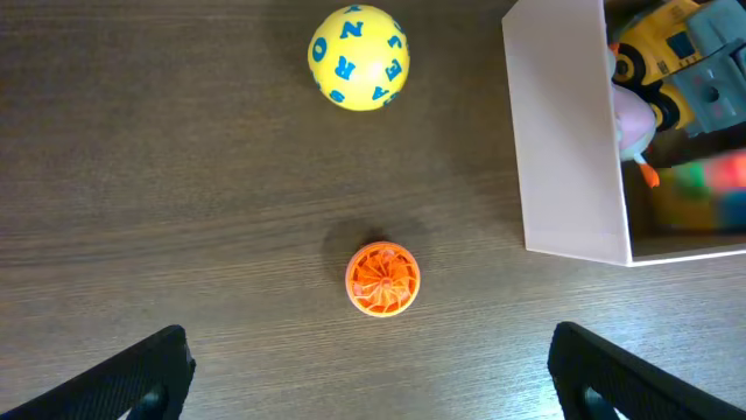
If the gripper ignored the item closer to the image's bottom edge, which of the orange ridged disc seen at column 381, row 279 or the yellow ball seen at column 358, row 48 would it pick? Format: JSON
Answer:
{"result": "the yellow ball"}
With a dark bar growing down from the image's top, would the yellow ball seen at column 358, row 48 stay uncovered longer than the orange ridged disc seen at column 381, row 279? Format: JSON
Answer:
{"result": "no"}
